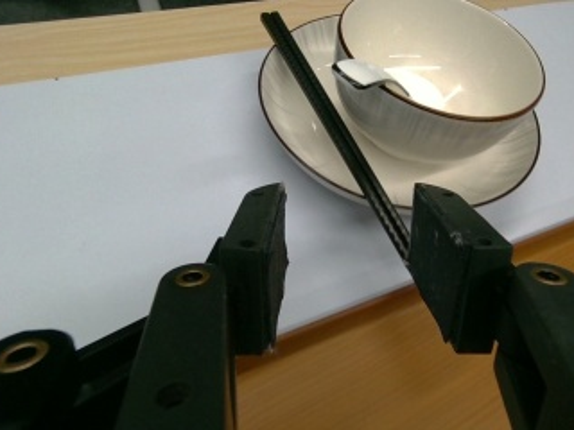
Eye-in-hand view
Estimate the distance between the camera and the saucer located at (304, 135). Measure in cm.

24.3

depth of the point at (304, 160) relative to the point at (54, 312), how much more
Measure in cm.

3.9

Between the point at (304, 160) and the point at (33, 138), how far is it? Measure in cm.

15.8

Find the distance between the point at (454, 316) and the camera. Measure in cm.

8.2

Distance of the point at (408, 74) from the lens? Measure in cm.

25.0

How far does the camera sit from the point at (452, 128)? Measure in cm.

17.6

